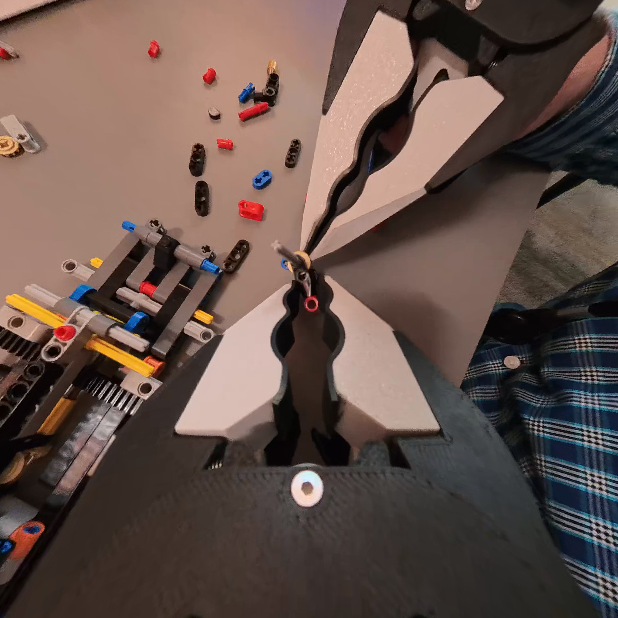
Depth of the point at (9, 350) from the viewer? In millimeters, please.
112 mm
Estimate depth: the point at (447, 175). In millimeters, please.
112 mm
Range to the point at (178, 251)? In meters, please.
0.135 m
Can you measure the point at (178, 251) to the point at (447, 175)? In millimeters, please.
133 mm
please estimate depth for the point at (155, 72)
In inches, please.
7.3 in
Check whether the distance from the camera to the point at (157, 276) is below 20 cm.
yes
